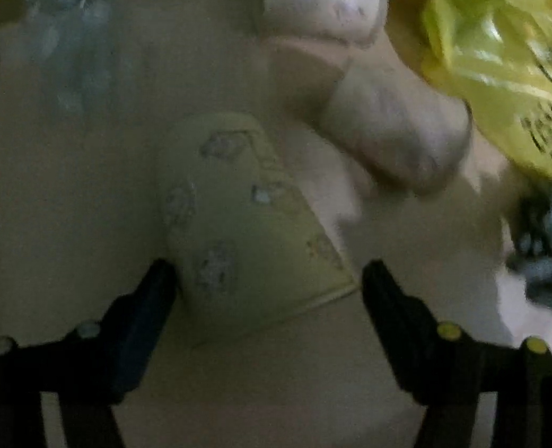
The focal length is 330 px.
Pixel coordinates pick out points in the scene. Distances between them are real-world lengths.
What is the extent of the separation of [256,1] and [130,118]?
4.66 inches

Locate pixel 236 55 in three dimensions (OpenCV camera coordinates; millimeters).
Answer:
(-27, -116, 203)

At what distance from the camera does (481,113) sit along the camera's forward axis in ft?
0.808

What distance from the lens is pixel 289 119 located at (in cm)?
20.3

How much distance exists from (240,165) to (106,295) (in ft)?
0.324

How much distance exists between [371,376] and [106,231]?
17.7cm

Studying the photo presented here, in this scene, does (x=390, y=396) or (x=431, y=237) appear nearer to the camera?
(x=390, y=396)

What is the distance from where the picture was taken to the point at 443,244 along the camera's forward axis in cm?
22.0

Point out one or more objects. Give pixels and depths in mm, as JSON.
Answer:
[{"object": "paper cup", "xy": [247, 224], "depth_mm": 111}]

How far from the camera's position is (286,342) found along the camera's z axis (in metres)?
0.173

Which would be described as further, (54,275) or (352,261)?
(352,261)

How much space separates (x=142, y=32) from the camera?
0.608ft

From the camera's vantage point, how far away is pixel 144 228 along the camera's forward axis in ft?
0.536

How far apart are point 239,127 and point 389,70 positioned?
0.322 feet

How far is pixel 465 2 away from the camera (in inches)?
7.38

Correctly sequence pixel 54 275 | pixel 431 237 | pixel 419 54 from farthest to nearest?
pixel 419 54, pixel 431 237, pixel 54 275

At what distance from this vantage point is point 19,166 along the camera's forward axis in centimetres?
14.5

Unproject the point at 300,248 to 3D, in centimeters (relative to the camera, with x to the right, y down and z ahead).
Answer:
(0.8, 0.8, 10.6)
